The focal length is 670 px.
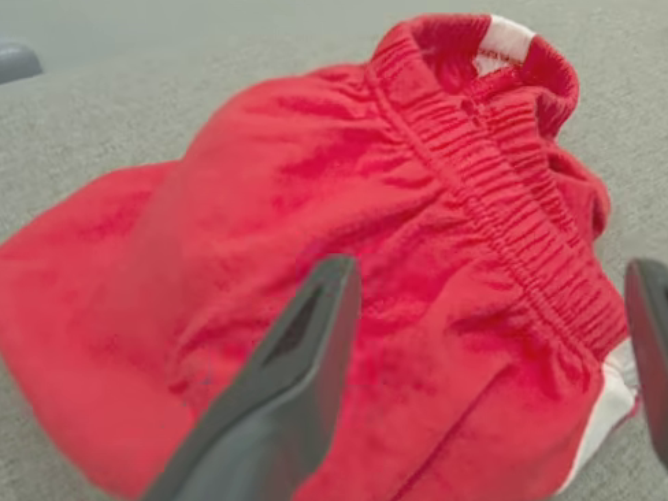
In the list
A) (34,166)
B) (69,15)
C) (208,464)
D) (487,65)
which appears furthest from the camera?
(69,15)

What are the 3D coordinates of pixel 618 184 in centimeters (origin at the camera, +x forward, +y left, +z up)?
(25.7, -11.5, 2.7)

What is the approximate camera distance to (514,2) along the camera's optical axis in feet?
1.27

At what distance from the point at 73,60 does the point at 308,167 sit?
0.55m

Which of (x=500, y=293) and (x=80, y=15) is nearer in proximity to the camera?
(x=500, y=293)

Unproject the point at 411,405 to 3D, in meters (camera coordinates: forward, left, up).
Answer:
(0.117, -0.014, -0.027)

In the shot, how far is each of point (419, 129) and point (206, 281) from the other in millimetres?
60

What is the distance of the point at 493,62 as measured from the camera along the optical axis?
24.2cm

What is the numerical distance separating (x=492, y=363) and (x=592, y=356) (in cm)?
2.7

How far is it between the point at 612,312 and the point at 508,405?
0.04 metres

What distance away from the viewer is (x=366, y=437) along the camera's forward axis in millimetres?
116

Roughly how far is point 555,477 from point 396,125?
8.5 centimetres

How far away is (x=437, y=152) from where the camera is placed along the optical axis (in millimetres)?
149

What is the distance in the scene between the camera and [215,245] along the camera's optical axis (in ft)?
0.44

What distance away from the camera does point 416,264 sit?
0.13m

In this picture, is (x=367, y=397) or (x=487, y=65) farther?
(x=487, y=65)

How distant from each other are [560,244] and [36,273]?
12.7 cm

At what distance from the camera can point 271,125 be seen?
15.5 cm

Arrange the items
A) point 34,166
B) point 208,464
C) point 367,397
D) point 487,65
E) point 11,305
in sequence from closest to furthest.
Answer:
point 208,464 < point 367,397 < point 11,305 < point 487,65 < point 34,166

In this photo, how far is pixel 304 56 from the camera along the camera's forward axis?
0.34 m

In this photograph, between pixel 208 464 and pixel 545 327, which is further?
pixel 545 327

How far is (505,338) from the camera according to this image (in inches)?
5.22

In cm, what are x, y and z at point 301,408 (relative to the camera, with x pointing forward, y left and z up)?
(8.2, 0.3, -1.9)
